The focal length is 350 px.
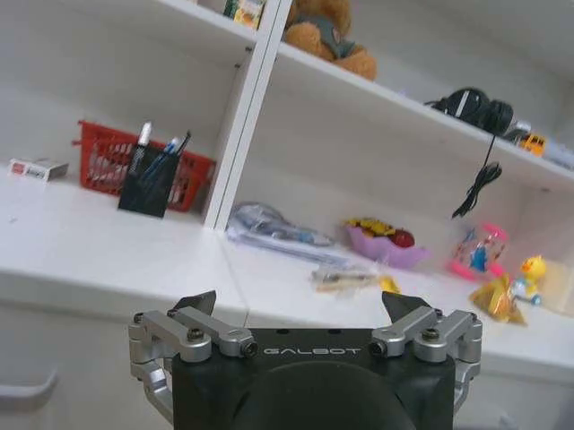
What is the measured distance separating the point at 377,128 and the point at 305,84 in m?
0.284

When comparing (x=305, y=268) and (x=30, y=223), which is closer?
(x=30, y=223)

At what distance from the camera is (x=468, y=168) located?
1046 mm

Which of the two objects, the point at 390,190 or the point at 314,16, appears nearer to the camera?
the point at 314,16

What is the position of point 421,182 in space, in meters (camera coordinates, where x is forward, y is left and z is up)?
(1.014, -0.402, 0.102)

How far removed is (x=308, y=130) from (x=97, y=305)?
715 mm

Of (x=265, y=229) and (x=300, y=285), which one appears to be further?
(x=265, y=229)

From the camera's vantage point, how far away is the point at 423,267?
0.993m

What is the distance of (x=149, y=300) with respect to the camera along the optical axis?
28.7 centimetres

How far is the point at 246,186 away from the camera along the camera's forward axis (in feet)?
2.877

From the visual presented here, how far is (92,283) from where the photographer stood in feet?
0.903

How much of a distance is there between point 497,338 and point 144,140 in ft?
2.032

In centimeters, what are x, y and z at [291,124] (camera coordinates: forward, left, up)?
(87.8, -2.0, 23.2)

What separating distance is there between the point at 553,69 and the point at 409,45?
0.492 metres

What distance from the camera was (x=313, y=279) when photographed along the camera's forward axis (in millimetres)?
492

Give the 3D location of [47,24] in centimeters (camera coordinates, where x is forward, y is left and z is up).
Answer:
(69.9, 47.4, 38.8)

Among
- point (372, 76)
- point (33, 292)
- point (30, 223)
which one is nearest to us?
point (33, 292)

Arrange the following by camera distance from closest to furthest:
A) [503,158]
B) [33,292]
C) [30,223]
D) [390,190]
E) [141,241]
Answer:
[33,292] < [30,223] < [141,241] < [503,158] < [390,190]

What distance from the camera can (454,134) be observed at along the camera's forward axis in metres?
0.783

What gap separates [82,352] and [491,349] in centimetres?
43.8

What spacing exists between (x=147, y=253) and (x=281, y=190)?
0.550 metres

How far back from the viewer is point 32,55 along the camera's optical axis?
2.305ft

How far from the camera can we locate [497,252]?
1007 millimetres
